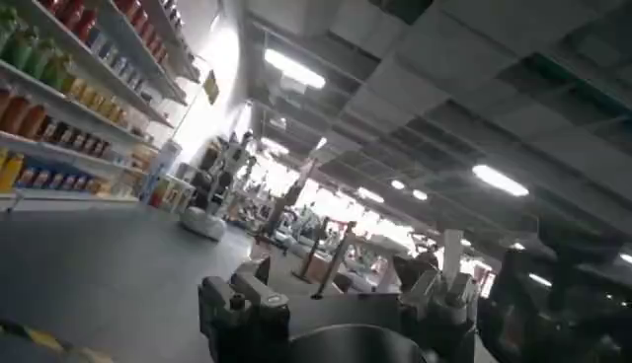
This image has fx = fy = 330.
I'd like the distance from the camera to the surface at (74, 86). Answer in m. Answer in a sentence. That's 2.06 meters.
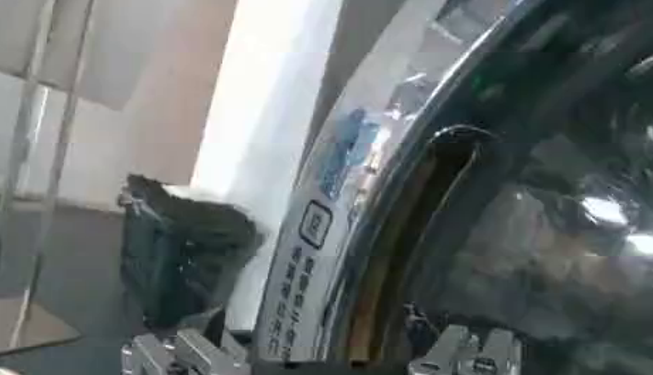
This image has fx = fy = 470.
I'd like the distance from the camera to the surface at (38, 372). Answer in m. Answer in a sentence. That's 1.00 meters.
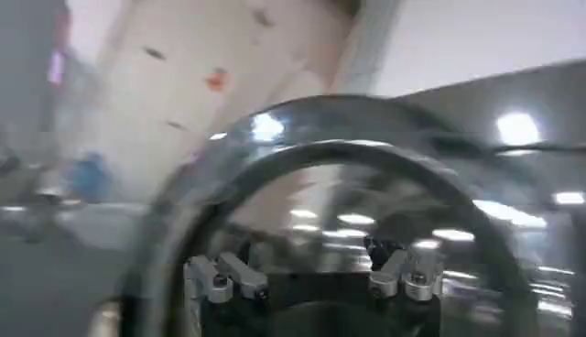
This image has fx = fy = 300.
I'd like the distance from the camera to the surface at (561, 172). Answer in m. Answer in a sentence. That's 0.40 meters.
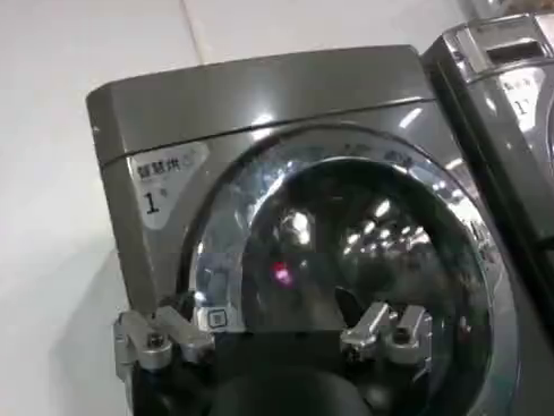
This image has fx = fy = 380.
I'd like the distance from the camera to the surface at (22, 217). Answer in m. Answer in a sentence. That's 1.09 meters.
